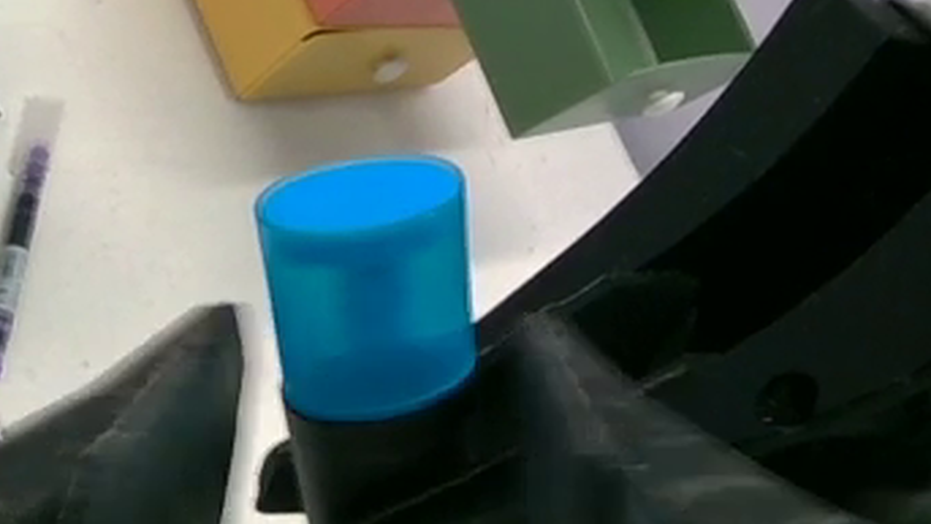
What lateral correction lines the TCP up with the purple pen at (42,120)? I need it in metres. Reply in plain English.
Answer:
From here, 0.169m left.
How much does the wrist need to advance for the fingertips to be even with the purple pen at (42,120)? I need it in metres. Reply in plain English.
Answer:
0.260m.
